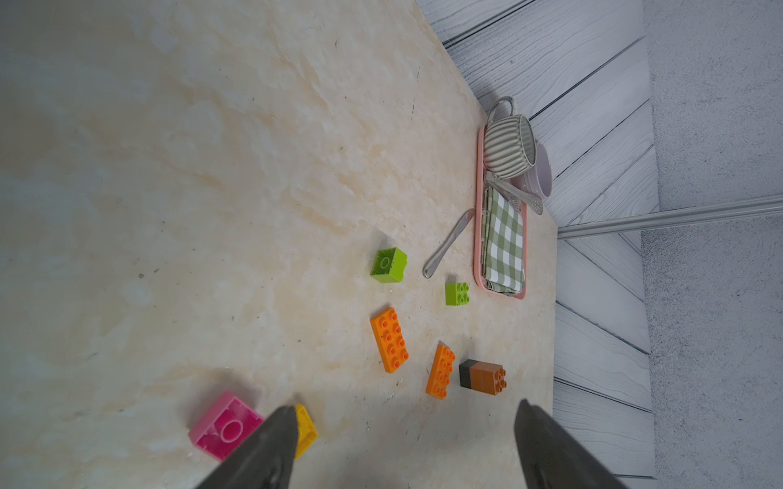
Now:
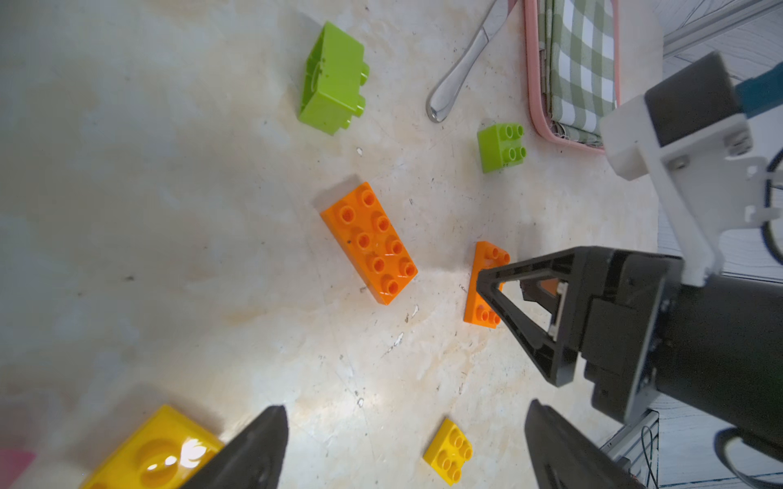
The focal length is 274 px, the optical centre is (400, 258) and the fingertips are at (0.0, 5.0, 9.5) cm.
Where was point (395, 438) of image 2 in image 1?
[380, 459]
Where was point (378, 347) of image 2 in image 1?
[381, 398]
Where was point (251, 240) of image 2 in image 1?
[342, 330]
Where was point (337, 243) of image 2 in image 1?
[373, 336]
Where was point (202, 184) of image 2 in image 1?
[331, 302]
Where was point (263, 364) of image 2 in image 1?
[333, 394]
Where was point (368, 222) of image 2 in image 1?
[391, 328]
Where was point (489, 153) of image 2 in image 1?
[450, 296]
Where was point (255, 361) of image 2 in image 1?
[330, 391]
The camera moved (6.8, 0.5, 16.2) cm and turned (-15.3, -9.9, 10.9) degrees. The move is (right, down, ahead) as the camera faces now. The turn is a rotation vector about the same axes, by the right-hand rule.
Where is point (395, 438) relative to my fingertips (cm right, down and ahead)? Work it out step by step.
Same point in image 1: (380, 459)
Lens distortion: small, but non-square pixels can throw off triangulation
Depth ≈ 18.3 cm
Right of the camera ≈ -0.4 cm
Down from the camera ≈ 11.2 cm
Offset = (right, down, depth) − fingertips = (-0.4, 11.2, 18.3) − (0.0, 5.0, 9.5) = (-0.4, 6.2, 8.8) cm
Between the fingers? no
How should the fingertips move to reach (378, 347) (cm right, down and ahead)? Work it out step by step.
Same point in image 1: (381, 398)
Lens distortion: small
Without the rotation = (381, 398) rotated by (15.3, 9.9, -10.9) degrees = (446, 313)
Disparity in x = 446 − 378 = 68 px
Pixels from centre = 446 − 400 = 46 px
Depth = (focal length × move right − pixels from centre × move ahead) / disparity = (274 × 6.8 − 46 × 16.2) / 68 = (1863.2 − 745.2) / 68 = 1118 / 68 = 16.4 cm
Right of the camera ≈ -1.3 cm
Down from the camera ≈ 5.0 cm
Offset = (right, down, depth) − fingertips = (-1.3, 5.0, 16.4) − (0.0, 5.0, 9.5) = (-1.3, 0.0, 6.9) cm
Between the fingers? no
